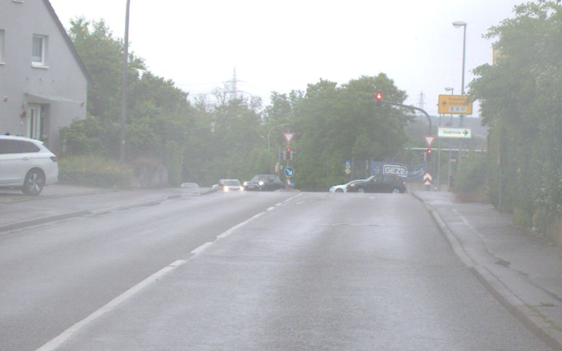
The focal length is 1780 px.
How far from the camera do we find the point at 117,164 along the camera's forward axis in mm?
56715

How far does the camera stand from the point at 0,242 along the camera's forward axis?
86.8 ft

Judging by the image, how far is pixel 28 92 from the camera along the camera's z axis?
227ft

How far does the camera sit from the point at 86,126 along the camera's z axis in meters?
66.3

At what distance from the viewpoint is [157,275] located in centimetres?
2026

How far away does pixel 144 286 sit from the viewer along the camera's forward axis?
1860cm

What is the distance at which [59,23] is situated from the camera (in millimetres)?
70567

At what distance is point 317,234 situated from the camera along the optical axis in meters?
29.8
